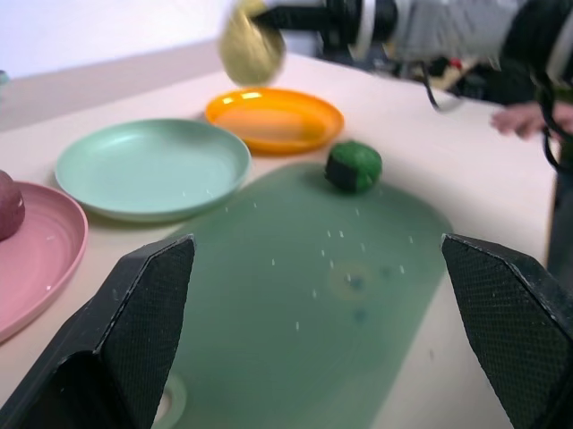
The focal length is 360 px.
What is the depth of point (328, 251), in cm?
30.2
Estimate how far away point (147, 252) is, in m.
0.077
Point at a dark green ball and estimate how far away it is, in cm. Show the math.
Position in the image: (353, 164)
Edges: (327, 158), (379, 175)
Span in pixels = √((379 − 327)² + (175 − 158)²) = 55 px
Real span ≈ 5.6 cm
Depth = focal length × real span / span in pixels = 360 × 5.6 / 55 = 36.7 cm
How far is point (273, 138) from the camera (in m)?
0.468
